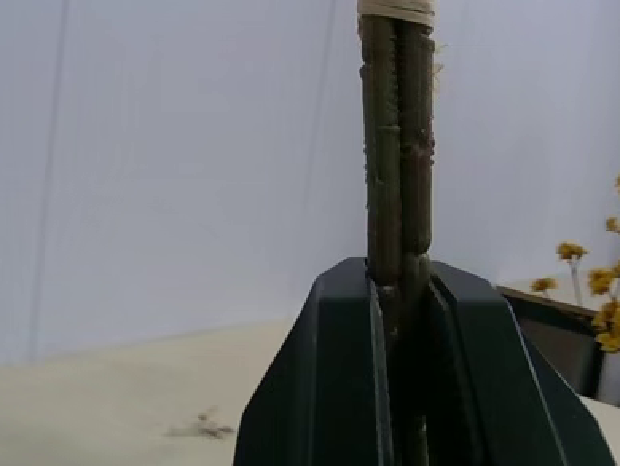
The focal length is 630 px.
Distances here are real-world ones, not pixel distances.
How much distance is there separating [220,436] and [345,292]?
46.1cm

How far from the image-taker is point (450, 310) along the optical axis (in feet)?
0.242

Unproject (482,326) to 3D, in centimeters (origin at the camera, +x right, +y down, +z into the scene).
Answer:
(2.0, 1.1, 7.1)

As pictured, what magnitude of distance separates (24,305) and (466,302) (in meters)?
0.621

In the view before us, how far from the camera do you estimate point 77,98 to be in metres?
0.604

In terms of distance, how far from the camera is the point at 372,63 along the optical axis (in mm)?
84

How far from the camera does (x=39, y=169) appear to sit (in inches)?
23.52

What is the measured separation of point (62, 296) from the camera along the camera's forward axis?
644 millimetres

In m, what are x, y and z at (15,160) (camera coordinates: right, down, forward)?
(-0.264, -0.065, 0.580)

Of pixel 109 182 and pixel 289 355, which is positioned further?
pixel 109 182

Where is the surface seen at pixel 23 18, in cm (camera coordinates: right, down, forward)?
(-24.5, -18.4, 55.4)

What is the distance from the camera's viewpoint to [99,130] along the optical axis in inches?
24.66

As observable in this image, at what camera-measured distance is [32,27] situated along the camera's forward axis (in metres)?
0.562

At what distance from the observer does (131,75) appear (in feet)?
2.085

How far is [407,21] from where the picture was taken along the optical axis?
0.083 metres

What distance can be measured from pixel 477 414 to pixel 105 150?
0.623 m

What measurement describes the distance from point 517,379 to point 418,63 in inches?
1.68

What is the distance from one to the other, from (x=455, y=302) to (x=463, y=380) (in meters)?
0.011

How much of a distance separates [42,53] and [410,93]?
56.8 centimetres
